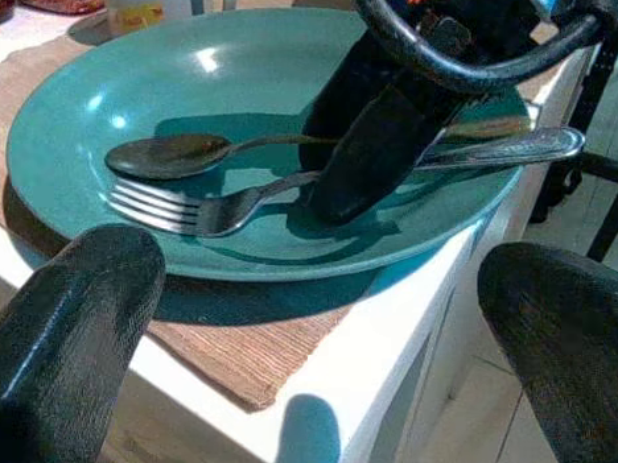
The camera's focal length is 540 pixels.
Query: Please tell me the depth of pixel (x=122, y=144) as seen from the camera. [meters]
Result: roughly 0.259 meters
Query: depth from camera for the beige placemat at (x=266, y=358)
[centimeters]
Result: roughly 18.5 centimeters
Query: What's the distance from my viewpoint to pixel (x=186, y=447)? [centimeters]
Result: roughly 18.6 centimeters
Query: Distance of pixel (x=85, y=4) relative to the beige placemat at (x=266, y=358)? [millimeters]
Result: roughly 390 millimeters
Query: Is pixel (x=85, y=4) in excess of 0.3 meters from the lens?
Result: yes
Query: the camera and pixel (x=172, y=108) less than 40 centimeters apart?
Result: yes
